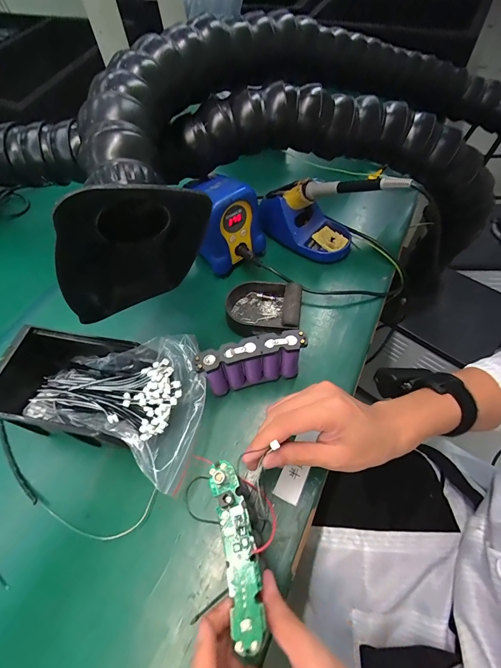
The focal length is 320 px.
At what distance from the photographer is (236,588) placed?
21.8 centimetres

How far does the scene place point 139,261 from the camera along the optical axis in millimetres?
328

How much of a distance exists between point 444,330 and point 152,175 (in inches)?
29.22

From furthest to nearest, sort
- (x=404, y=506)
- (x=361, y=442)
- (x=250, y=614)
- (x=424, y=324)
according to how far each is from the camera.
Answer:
1. (x=424, y=324)
2. (x=404, y=506)
3. (x=361, y=442)
4. (x=250, y=614)

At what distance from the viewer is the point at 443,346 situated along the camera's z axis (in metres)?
0.755

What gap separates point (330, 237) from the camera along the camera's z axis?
19.78 inches

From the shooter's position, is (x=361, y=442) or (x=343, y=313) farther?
(x=343, y=313)

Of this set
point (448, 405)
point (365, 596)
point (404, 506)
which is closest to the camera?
point (448, 405)

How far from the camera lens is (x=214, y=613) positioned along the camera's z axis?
21.9 centimetres

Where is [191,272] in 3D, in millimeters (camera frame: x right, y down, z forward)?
(-92, -97, 504)

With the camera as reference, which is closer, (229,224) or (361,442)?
(361,442)

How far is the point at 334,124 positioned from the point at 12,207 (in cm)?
61.7

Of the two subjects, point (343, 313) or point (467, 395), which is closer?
point (467, 395)

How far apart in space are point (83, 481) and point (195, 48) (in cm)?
50.7

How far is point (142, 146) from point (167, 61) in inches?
5.15

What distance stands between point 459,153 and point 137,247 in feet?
1.433

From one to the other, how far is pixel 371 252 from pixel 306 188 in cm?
14.2

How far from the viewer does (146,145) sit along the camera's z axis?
0.992 feet

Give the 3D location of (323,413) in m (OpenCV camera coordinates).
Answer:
(0.058, 0.063, 0.257)

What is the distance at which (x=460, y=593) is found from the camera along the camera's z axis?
324 millimetres

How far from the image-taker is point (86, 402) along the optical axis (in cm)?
35.4

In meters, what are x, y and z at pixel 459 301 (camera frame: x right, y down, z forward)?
(0.510, -0.078, 0.782)

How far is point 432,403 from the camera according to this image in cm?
32.4
